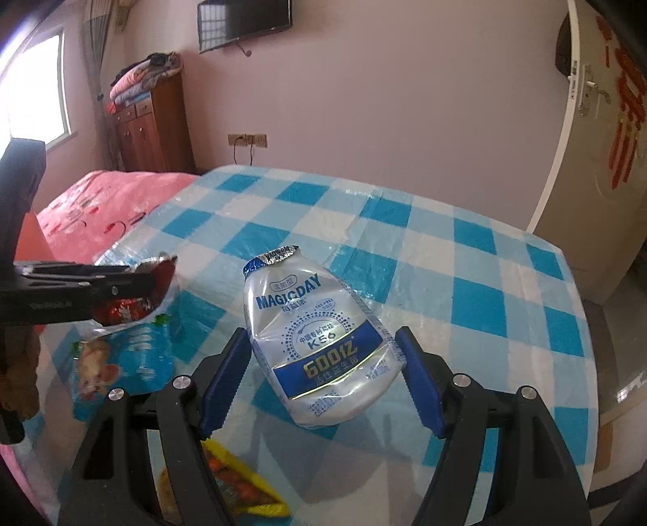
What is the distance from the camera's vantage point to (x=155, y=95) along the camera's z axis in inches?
45.43

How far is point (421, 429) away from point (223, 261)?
22.0cm

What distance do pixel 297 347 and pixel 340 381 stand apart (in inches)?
0.88

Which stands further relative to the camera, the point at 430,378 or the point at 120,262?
the point at 120,262

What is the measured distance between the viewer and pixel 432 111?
935 millimetres

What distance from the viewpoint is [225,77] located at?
118.9 centimetres

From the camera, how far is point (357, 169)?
1.329 m

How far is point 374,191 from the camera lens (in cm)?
32.5

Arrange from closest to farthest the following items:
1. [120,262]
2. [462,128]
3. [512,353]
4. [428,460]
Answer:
[428,460], [512,353], [120,262], [462,128]

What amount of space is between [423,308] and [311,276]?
11.2 centimetres

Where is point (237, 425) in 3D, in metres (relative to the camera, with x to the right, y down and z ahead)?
(-0.055, 0.098, 0.126)

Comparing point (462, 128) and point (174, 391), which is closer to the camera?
point (174, 391)

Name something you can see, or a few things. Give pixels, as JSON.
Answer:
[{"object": "yellow wrapper", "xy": [238, 485]}, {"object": "squashed clear MAGICDAY bottle", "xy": [315, 335]}]

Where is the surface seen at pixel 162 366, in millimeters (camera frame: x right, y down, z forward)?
(-108, 65, 130)

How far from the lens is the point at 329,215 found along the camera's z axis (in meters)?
0.285

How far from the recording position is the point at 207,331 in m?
0.175

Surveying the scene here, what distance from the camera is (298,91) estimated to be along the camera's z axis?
1.130 meters

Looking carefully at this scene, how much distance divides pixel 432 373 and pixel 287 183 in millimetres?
322
